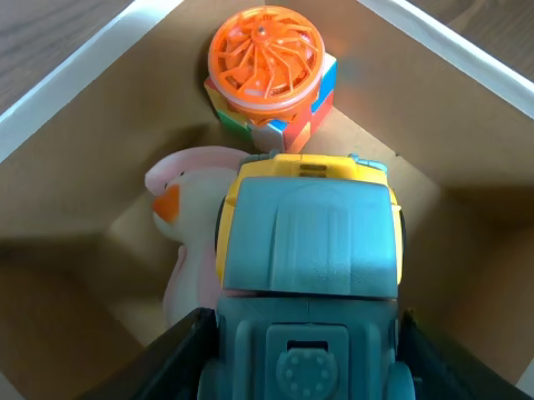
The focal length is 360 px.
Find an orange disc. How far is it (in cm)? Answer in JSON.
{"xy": [267, 49], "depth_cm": 15.1}
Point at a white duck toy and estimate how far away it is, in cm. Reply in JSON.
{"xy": [190, 178], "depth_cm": 16.0}
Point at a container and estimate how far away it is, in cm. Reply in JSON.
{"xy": [518, 183], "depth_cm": 15.8}
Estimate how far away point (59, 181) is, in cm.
15.5
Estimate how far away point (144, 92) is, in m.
0.159
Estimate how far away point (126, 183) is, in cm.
19.6
